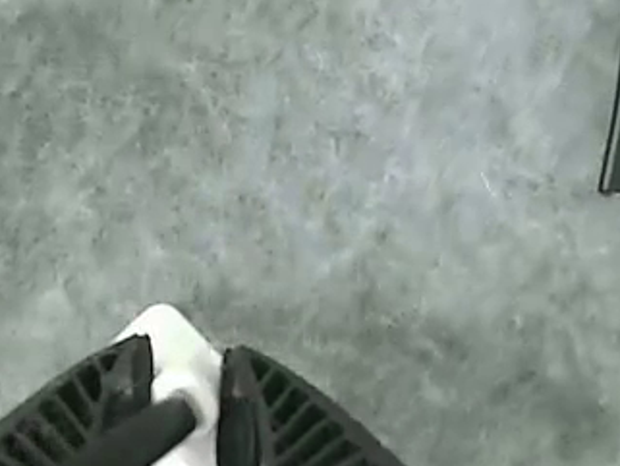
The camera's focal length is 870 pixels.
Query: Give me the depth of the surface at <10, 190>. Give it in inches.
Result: 6.4
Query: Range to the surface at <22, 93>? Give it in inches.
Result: 6.5
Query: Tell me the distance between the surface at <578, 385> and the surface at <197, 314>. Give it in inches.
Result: 2.9
